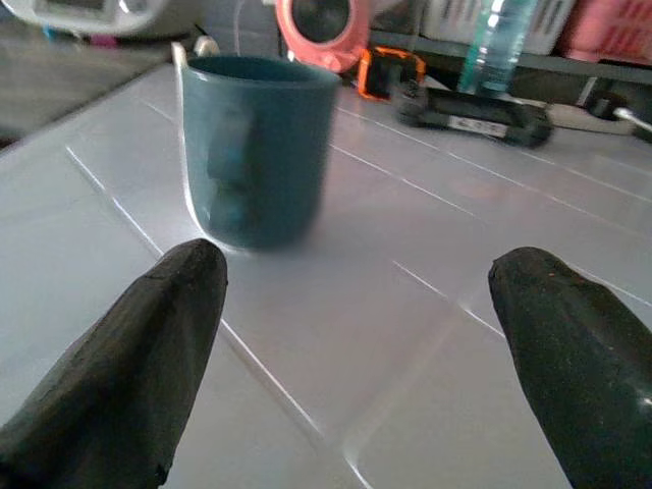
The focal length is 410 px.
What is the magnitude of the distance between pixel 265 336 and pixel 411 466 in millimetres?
78

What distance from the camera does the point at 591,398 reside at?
0.213 feet

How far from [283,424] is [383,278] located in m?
0.107

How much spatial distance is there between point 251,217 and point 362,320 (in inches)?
2.90

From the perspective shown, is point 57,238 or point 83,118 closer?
point 57,238

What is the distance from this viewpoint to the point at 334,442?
5.73 inches

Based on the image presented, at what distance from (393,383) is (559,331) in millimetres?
108

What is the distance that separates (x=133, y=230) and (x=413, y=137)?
13.32 inches

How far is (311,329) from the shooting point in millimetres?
191

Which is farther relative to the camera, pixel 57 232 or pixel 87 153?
pixel 87 153

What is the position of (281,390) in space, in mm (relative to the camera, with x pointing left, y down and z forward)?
(17, 60, 161)

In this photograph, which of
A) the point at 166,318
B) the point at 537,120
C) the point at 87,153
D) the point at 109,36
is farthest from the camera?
the point at 109,36

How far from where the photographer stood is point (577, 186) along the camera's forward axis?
42.4cm

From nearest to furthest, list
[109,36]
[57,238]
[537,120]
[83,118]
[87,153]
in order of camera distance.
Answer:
[57,238] < [87,153] < [83,118] < [537,120] < [109,36]

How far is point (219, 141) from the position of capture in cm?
18.3

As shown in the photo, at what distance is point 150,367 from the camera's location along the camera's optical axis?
0.062m

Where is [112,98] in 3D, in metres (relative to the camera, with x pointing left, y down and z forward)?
(0.250, -0.163, 0.481)

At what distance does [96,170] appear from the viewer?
31.0cm

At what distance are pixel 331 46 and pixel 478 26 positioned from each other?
22.6 cm

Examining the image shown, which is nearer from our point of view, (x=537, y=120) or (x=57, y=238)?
(x=57, y=238)

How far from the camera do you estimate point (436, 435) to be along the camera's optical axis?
0.501ft

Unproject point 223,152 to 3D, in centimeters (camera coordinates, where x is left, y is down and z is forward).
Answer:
(4.6, -3.8, 18.5)

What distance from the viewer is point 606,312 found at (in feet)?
0.226
